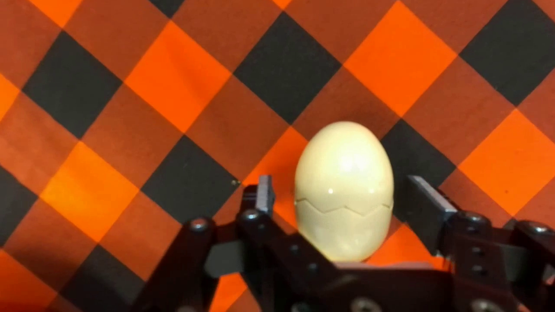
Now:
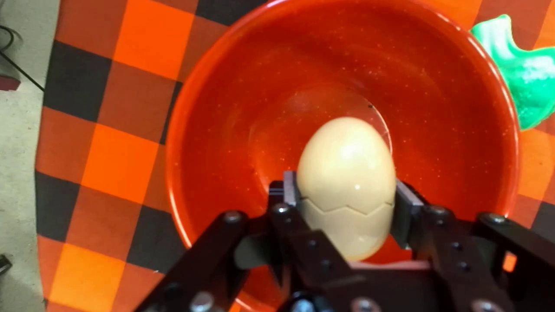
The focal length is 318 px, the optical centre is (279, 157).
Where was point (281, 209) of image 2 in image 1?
on the gripper
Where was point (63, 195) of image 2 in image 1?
out of view
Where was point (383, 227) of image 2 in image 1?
moved
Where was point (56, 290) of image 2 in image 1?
out of view
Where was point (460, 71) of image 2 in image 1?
out of view
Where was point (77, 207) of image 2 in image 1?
out of view
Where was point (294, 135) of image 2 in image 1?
out of view
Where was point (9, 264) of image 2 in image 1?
out of view
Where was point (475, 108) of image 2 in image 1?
out of view
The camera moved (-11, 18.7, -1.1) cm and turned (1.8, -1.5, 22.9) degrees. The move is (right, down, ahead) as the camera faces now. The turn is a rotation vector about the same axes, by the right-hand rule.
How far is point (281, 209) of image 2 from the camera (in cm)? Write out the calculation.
Same point in image 1: it moves with the camera, so can't triangulate
Depth by eye: about 12.5 cm
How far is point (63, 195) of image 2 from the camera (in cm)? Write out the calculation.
Same point in image 1: out of view, so can't triangulate
Depth by eye: about 19.9 cm
